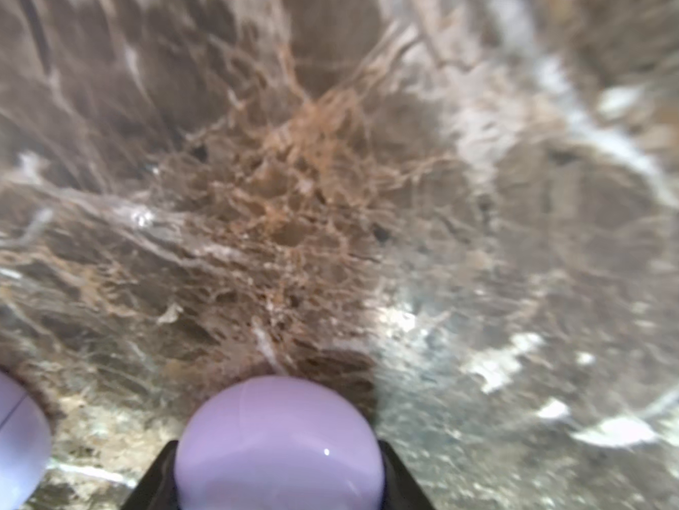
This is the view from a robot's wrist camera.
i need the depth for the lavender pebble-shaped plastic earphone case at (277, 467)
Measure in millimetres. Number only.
66
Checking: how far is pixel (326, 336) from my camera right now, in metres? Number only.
0.082
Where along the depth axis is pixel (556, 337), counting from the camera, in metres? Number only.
0.090
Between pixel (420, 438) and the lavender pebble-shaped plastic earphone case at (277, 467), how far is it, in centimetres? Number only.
5.1
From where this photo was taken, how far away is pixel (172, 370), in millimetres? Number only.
81
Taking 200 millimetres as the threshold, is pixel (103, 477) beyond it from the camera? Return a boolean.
False
